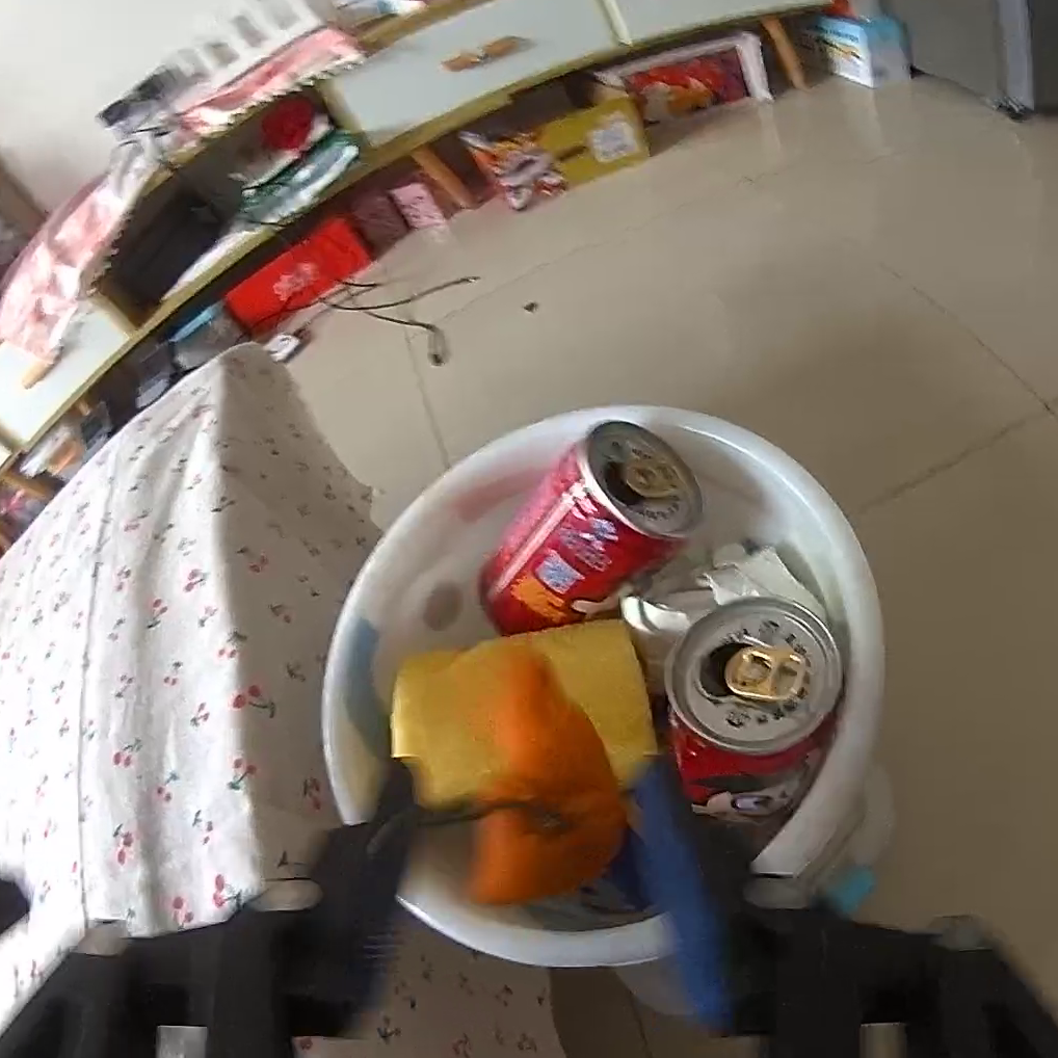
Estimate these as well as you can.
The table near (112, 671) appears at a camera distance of 0.265 metres.
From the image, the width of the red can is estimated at 0.045 metres.
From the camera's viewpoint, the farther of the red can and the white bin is the red can.
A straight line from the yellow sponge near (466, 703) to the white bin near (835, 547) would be 0.129 metres long.
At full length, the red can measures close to 0.093 metres.
